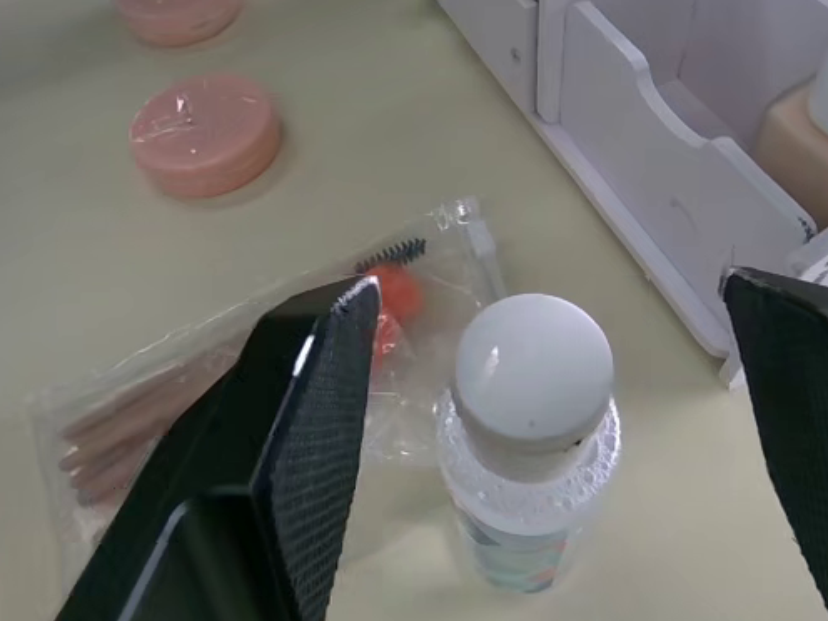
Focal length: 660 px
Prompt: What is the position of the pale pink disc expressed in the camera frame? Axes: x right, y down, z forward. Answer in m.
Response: (-0.108, -0.041, 0.248)

